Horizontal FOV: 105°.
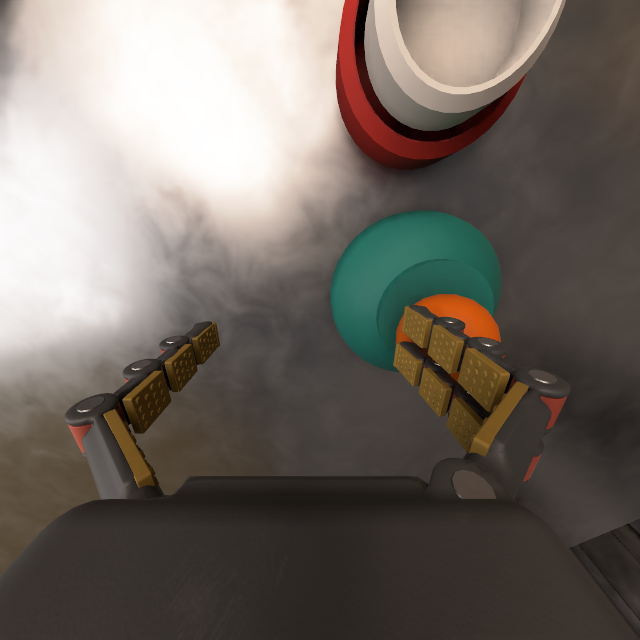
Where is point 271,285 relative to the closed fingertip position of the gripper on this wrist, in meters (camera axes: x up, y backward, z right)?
(0.050, -0.115, -0.053)

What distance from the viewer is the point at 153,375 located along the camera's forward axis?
0.107 m

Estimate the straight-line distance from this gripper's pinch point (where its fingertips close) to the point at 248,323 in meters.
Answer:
0.158

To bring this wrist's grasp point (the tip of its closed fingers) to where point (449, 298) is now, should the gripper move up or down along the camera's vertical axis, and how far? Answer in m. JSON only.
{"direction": "up", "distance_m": 0.024}

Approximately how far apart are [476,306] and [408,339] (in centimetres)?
4.8

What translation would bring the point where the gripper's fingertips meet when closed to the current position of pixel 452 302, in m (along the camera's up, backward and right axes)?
(0.021, 0.006, 0.093)

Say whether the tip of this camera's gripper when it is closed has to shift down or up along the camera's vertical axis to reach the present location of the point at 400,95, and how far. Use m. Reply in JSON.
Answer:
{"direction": "up", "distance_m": 0.157}

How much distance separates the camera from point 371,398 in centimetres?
34.4

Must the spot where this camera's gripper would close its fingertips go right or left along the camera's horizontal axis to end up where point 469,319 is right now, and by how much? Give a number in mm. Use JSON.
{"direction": "right", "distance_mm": 98}

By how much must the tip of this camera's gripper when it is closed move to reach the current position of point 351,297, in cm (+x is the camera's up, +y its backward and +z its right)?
(3.2, -7.0, 3.5)

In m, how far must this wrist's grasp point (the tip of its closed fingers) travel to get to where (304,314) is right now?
0.130

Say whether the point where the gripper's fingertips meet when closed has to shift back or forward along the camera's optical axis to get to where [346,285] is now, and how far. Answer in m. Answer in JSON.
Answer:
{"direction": "forward", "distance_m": 0.071}

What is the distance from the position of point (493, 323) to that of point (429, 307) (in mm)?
40

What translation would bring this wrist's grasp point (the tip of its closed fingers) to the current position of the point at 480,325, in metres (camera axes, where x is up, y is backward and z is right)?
(0.006, 0.017, 0.105)

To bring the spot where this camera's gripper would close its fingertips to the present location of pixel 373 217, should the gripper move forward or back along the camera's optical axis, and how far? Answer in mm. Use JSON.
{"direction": "forward", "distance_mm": 88}

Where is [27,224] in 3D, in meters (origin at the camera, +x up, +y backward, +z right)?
(0.102, -0.258, -0.313)

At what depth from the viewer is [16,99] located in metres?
0.219

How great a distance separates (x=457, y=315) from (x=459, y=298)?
0.018 m

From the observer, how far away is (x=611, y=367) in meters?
0.326

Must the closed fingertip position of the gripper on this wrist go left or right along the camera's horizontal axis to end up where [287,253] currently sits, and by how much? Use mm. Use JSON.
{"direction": "left", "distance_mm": 32}
